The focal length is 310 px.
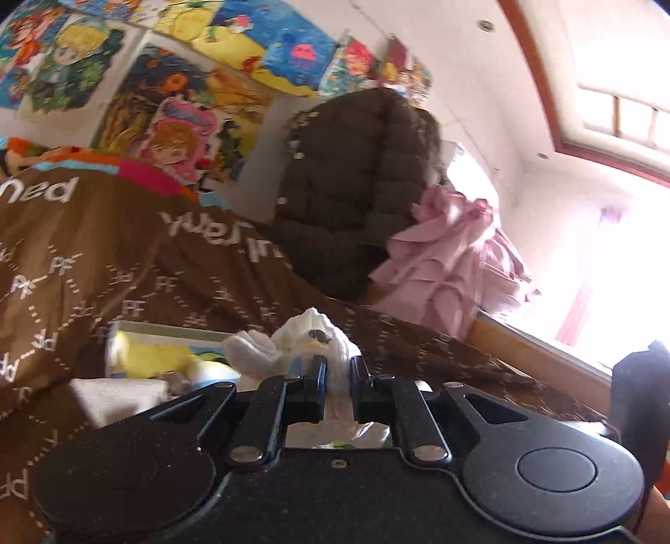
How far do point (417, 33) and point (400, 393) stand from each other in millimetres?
1871

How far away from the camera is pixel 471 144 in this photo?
1889 millimetres

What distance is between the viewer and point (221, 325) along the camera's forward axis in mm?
458

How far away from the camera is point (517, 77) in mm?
1522

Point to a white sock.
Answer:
(312,335)

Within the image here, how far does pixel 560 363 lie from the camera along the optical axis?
475 millimetres

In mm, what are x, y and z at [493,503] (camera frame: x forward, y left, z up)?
(42, -28, -39)

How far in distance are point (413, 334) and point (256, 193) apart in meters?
0.799

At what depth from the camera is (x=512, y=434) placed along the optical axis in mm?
61

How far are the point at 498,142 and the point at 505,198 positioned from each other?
0.560m

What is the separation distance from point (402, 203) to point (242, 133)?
2.048 ft

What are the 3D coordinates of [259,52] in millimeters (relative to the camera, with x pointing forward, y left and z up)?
(845, 280, 836)

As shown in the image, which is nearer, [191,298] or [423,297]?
[191,298]

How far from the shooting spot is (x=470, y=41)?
54.49 inches

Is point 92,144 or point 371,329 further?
point 92,144

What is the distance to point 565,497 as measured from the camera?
0.122ft

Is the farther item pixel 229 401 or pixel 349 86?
pixel 349 86

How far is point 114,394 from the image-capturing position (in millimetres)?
188

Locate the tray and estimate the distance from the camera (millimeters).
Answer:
[168,335], 374 millimeters
